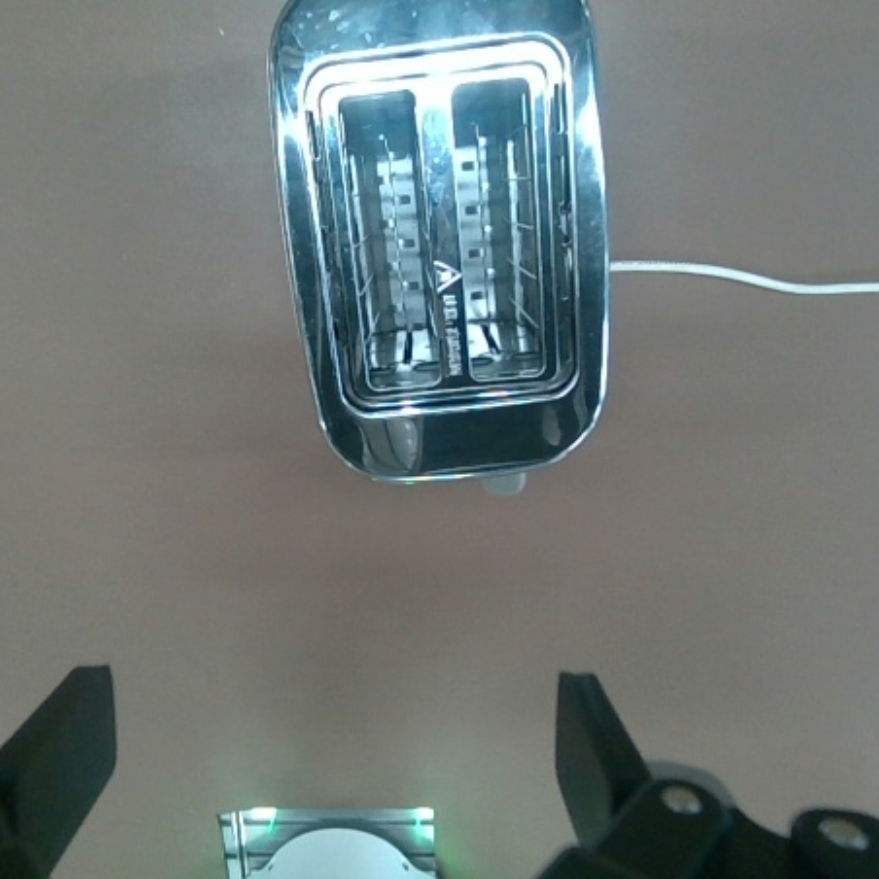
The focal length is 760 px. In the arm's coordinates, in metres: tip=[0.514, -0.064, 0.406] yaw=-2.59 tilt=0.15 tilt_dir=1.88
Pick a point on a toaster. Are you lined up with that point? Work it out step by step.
Toaster: pixel (442, 218)
Going straight down, the gripper lands at: (382, 417)
Error right in the picture ~ 0.030 m
Error up in the picture ~ 0.097 m
Picture right, in the arm's axes = (cos(yaw), sin(yaw)) = (cos(-2.59), sin(-2.59)) = (-0.852, -0.524)
Picture up, in the arm's axes = (-sin(yaw), cos(yaw)) = (0.524, -0.852)
Move = error right * picture right + error up * picture up = 0.030 * (-0.852, -0.524) + 0.097 * (0.524, -0.852) = (0.025, -0.098) m
New position = tip + move = (0.514, -0.064) + (0.025, -0.098) = (0.539, -0.162) m
Length of the move = sqrt(0.025**2 + (-0.098)**2) = 0.101 m
Lined up (within 0.02 m)? 0.101 >= 0.02, so no
